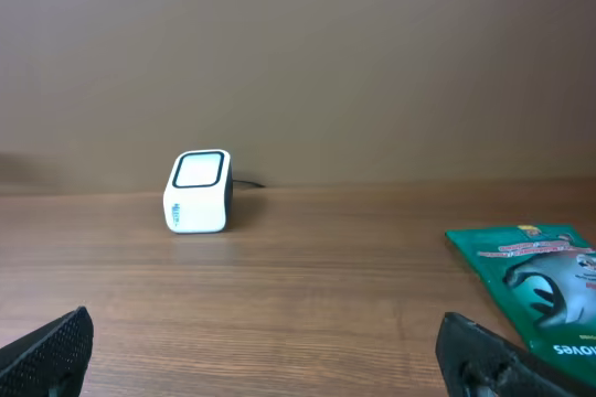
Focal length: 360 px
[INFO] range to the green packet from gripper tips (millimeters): 374
